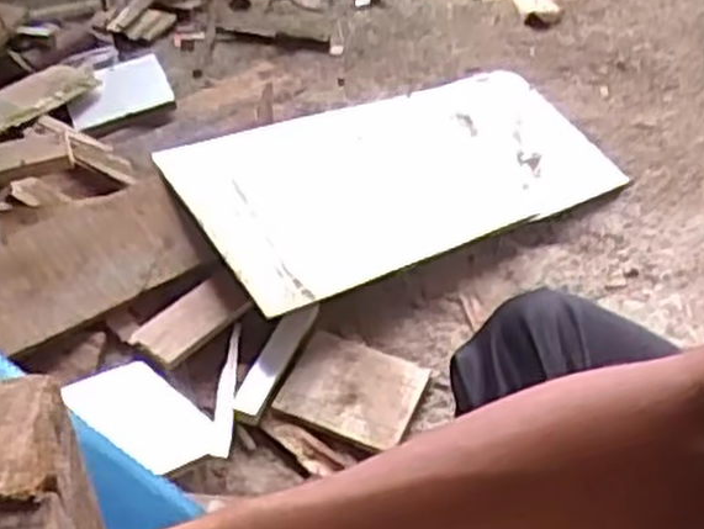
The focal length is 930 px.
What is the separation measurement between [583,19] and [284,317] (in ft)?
2.791

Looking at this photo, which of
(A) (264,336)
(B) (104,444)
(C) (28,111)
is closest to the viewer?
(B) (104,444)

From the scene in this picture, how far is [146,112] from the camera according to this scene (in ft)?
3.982

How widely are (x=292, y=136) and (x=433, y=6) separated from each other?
1.666 ft

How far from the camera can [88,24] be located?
1.375 meters

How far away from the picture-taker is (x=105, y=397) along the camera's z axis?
0.880 metres

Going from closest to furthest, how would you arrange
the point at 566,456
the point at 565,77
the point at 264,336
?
the point at 566,456
the point at 264,336
the point at 565,77

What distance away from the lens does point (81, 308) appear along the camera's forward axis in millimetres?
947

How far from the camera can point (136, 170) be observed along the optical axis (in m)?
1.120

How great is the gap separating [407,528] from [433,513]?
0.48 inches

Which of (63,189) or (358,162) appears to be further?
(358,162)

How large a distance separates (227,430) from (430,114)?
1.842 feet

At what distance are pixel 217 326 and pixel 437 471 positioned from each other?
612 millimetres

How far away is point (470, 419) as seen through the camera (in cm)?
40.6

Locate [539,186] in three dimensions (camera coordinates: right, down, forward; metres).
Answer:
(0.240, -0.099, 1.196)

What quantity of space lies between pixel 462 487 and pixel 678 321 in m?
0.754

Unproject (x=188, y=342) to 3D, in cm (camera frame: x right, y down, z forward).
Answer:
(-16.7, 8.0, 95.8)

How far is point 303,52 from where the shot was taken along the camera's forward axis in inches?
56.52

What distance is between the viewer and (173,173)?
1063 mm

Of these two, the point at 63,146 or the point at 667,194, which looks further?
the point at 667,194

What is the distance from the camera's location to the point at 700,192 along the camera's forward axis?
1.207 m

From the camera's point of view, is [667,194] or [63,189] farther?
[667,194]

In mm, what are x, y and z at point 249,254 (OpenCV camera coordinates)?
(-111, -10, 1024)
